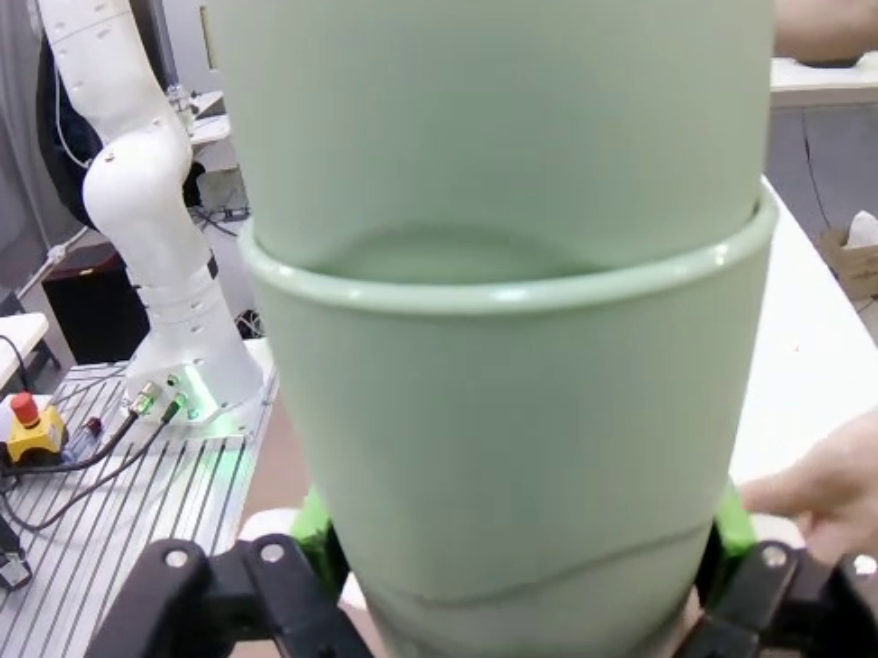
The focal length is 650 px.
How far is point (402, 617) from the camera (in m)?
0.09
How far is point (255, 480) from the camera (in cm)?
53.6
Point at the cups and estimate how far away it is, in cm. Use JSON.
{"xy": [491, 256], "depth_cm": 6.5}
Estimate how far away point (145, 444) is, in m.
0.75
